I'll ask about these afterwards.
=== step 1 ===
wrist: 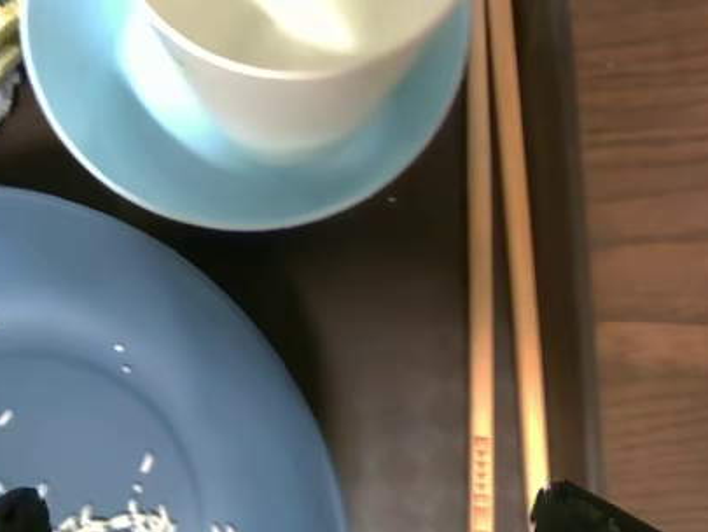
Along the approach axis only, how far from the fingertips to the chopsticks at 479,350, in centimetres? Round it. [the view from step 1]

About 9 centimeters along the axis.

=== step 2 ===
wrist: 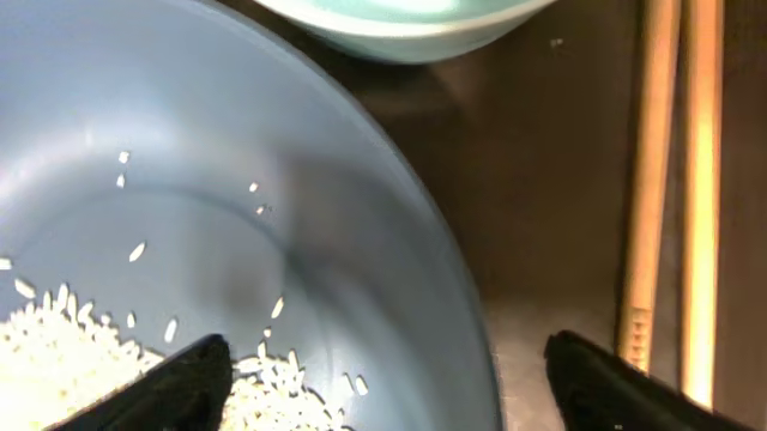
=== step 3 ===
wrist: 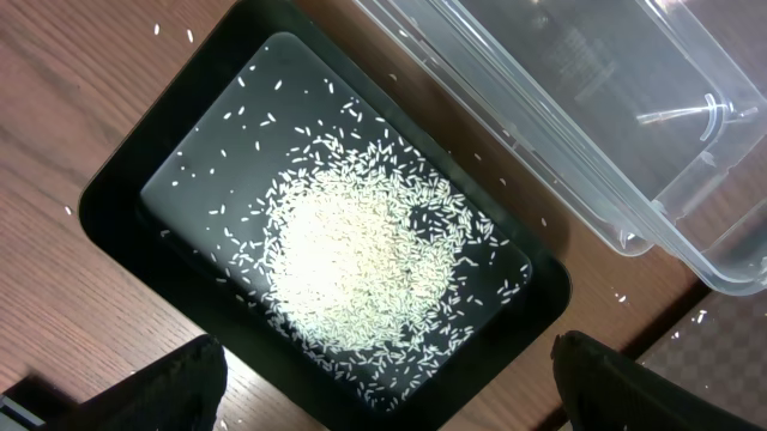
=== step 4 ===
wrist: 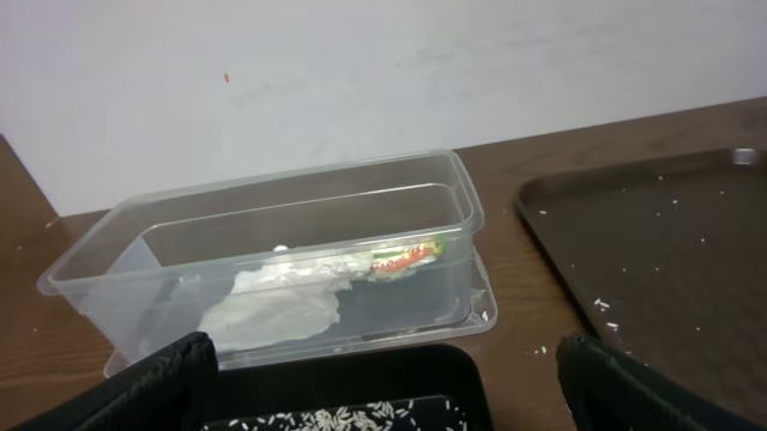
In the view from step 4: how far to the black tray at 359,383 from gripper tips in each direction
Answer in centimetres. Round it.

To get to the black tray at 359,383: 2 centimeters left, 14 centimeters down and 11 centimeters forward.

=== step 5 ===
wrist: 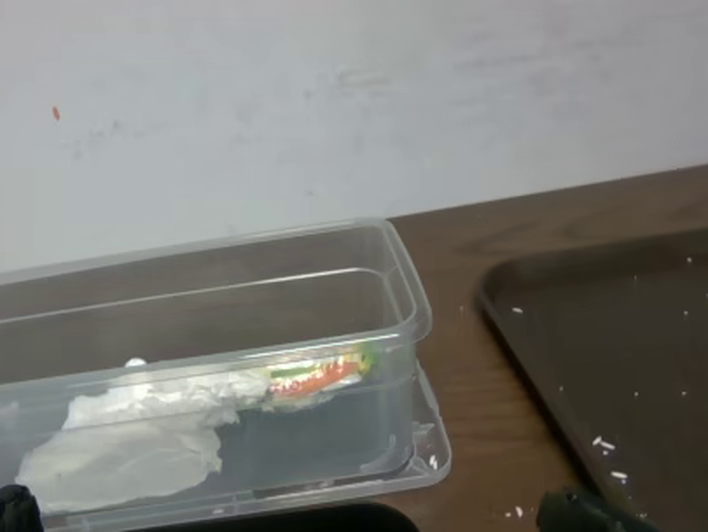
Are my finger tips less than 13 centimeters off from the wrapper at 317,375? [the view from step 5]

No

